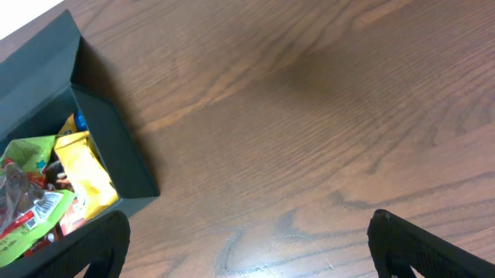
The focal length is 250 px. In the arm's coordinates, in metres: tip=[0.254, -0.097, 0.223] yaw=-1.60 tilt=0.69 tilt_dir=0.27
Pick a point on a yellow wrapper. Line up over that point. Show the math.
Yellow wrapper: pixel (87, 174)
Going straight down, the gripper lands at: (289, 206)
Offset right in the picture ≈ -0.241 m
Offset up in the picture ≈ 0.036 m
Picture right, in the arm's axes = (cos(yaw), sin(yaw)) = (cos(-1.60), sin(-1.60)) = (-0.029, -1.000)
Picture up, in the arm's axes = (-sin(yaw), cos(yaw)) = (1.000, -0.029)
Move = offset right × picture right + offset up × picture up = -0.241 × (-0.029, -1.000) + 0.036 × (1.000, -0.029) = (0.043, 0.240) m
New position = tip + move = (0.254, -0.097) + (0.043, 0.240) = (0.297, 0.143) m
Length of the move = √(0.043² + 0.240²) = 0.244 m
Lined up already (within 0.02 m)? 0.244 ≥ 0.02, so no
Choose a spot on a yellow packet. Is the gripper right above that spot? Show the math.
Yellow packet: pixel (69, 128)
Going straight down, the gripper lands at: (289, 206)
Offset right in the picture ≈ -0.311 m
Offset up in the picture ≈ 0.105 m
Picture right, in the arm's axes = (cos(yaw), sin(yaw)) = (cos(-1.60), sin(-1.60)) = (-0.029, -1.000)
Picture up, in the arm's axes = (-sin(yaw), cos(yaw)) = (1.000, -0.029)
Move = offset right × picture right + offset up × picture up = -0.311 × (-0.029, -1.000) + 0.105 × (1.000, -0.029) = (0.114, 0.308) m
New position = tip + move = (0.254, -0.097) + (0.114, 0.308) = (0.368, 0.211) m
Length of the move = √(0.114² + 0.308²) = 0.328 m
Lined up (within 0.02 m)? 0.328 ≥ 0.02, so no
